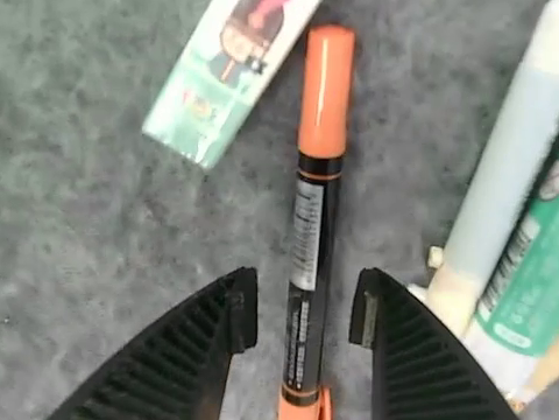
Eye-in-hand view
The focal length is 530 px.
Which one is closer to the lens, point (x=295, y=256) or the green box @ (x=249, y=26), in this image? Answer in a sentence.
Comparing point (x=295, y=256) with the green box @ (x=249, y=26), the nearer to the camera is the green box @ (x=249, y=26).

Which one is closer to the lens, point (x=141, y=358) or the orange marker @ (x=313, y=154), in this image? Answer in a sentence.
Comparing point (x=141, y=358) with the orange marker @ (x=313, y=154), the nearer to the camera is point (x=141, y=358).

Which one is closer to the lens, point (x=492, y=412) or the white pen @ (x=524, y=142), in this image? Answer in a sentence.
Comparing point (x=492, y=412) with the white pen @ (x=524, y=142), the nearer to the camera is point (x=492, y=412).

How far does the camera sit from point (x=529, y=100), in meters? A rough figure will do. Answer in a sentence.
In camera coordinates, point (x=529, y=100) has a depth of 0.12 meters.

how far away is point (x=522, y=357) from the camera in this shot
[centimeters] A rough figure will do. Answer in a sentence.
The camera sees point (x=522, y=357) at a depth of 14 centimeters.

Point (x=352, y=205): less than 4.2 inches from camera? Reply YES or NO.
NO

